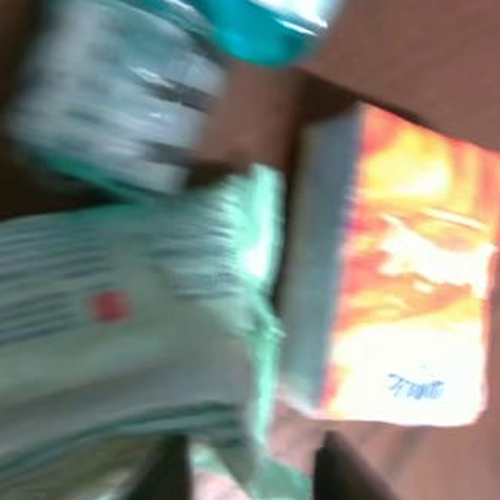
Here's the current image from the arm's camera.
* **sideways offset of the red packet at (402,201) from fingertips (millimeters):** right: 36
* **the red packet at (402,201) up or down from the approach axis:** up
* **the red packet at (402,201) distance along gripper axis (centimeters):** 4
